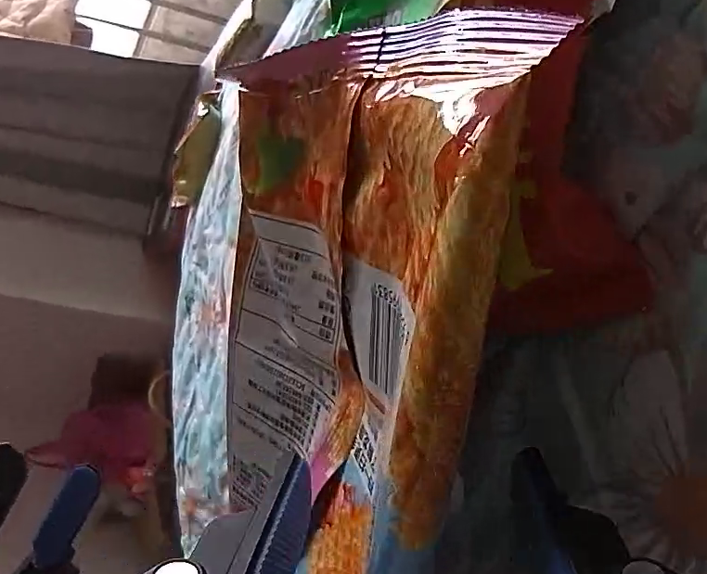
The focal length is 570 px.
* **farther one between the spot at (x=257, y=279) and the pink wrapper at (x=387, y=239):** The spot at (x=257, y=279)
* **camera-to-spot at (x=107, y=120) distance:** 131.7 cm
* **camera depth of the spot at (x=339, y=144):** 12.8 cm
* **camera proximity the spot at (x=97, y=545) vs the spot at (x=425, y=563):** The spot at (x=425, y=563)
* **farther from viewpoint the spot at (x=417, y=169) vs the spot at (x=59, y=125):** The spot at (x=59, y=125)
* **straight-line distance the spot at (x=339, y=144) to the pink wrapper at (x=387, y=239):** 3.2 cm
